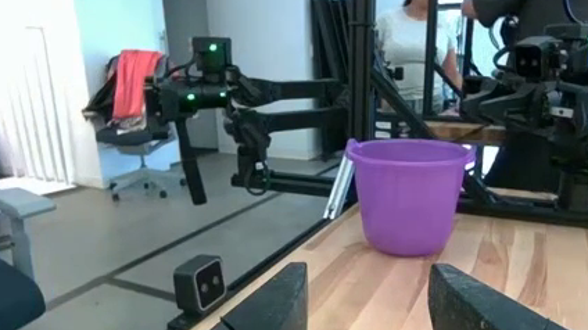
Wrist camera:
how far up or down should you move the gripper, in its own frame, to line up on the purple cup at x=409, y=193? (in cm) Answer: Go 11.1 centimeters down.
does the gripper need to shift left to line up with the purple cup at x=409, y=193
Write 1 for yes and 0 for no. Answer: 0
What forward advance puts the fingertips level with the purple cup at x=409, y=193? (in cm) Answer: The purple cup at x=409, y=193 is 42.0 centimeters ahead.
